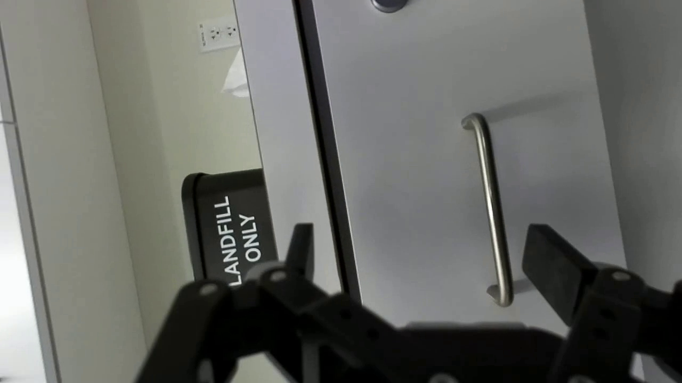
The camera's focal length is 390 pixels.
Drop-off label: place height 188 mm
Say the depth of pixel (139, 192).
Around 0.89 meters
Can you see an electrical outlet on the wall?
Yes, there is an electrical outlet on the wall.
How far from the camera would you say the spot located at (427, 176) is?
Around 0.24 meters
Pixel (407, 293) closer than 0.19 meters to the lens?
No
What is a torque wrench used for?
A torque wrench is used to tighten a bolt or nut to a specific torque.
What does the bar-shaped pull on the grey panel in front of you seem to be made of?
Brushed metal
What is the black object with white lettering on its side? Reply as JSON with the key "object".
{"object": "trash bin"}
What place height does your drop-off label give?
The label gives a place height of 188 mm.
